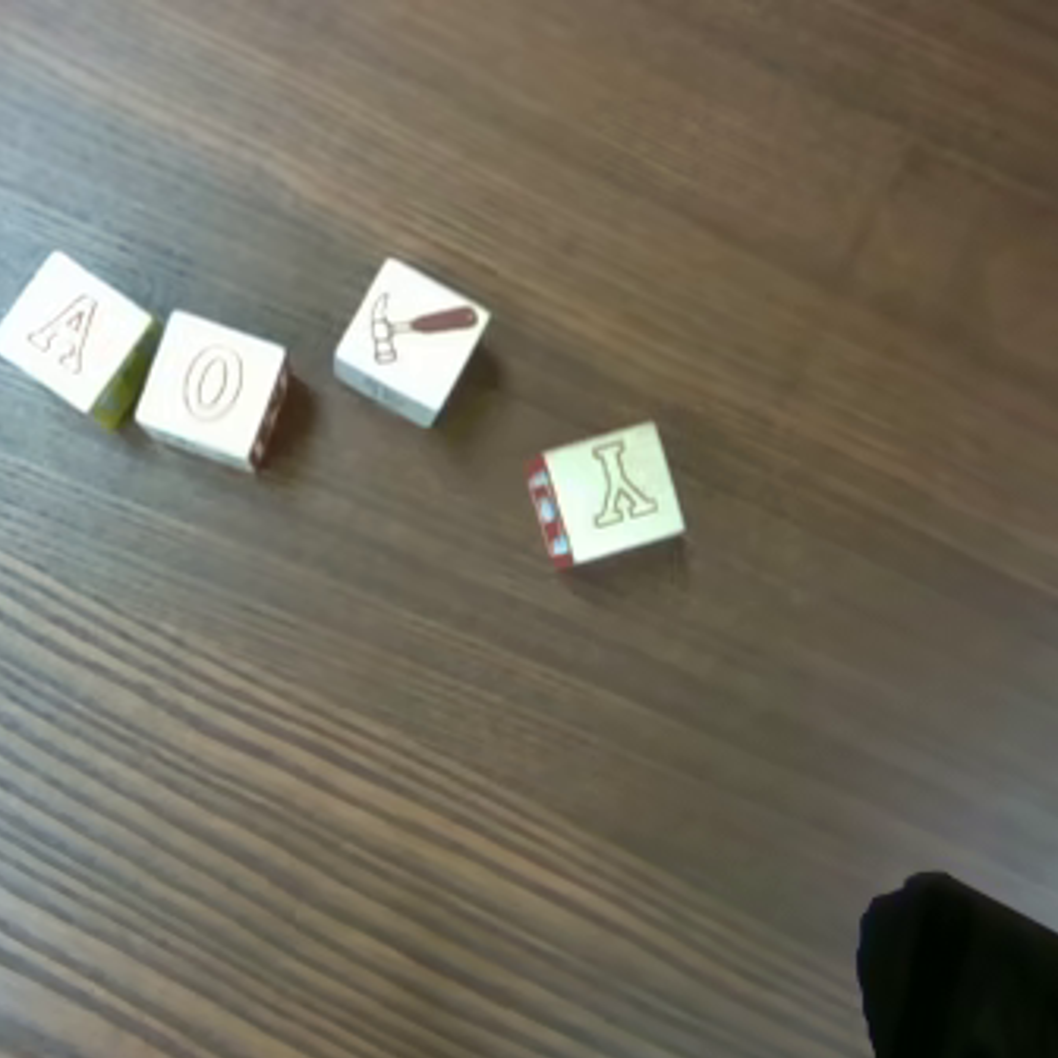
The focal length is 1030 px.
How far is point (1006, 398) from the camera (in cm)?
29.6
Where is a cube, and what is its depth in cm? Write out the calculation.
Pixel: (73, 335)
Opposite edges: (48, 389), (118, 292)
Apparent size = sqrt((118 - 48)^2 + (389 - 292)^2) = 120 px
Physical size ≈ 3.0 cm
Depth = focal length * physical size / apparent size = 1030 * 3.0 / 120 = 25.8 cm
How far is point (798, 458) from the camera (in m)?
0.292
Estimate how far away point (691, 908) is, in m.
0.288
